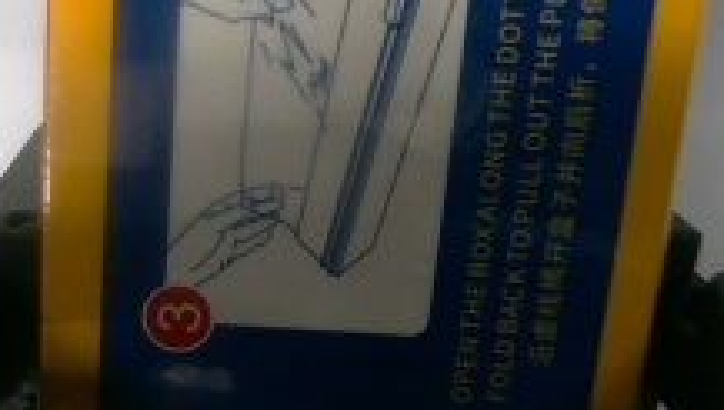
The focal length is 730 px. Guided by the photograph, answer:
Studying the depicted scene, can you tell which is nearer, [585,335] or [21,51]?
[585,335]

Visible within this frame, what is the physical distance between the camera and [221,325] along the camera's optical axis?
0.063 metres

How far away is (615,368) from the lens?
0.070 m

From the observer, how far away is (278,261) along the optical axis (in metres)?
0.062

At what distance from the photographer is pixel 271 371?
6.5 cm

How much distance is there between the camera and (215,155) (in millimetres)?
59

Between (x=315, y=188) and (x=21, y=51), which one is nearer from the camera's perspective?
(x=315, y=188)

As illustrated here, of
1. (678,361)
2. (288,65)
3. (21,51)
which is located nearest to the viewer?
(288,65)

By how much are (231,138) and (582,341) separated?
0.115 ft

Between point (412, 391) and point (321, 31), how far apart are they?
0.032 metres

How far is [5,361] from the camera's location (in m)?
0.073

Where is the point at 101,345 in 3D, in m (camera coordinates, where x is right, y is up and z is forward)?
(-0.023, -0.012, 0.062)

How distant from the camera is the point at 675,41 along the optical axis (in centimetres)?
6.2

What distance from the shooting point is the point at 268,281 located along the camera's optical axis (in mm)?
63

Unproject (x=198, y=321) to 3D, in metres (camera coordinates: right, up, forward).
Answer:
(-0.014, -0.010, 0.063)

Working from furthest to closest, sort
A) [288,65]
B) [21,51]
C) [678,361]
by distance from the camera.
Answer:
1. [21,51]
2. [678,361]
3. [288,65]

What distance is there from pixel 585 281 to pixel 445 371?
1.4 cm

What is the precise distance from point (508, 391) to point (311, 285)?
2.0 cm

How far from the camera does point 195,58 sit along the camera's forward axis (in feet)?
0.186

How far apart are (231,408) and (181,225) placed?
0.057ft

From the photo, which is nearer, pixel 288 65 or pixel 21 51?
pixel 288 65

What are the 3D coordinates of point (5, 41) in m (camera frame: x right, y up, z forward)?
(-0.071, 0.033, 0.133)
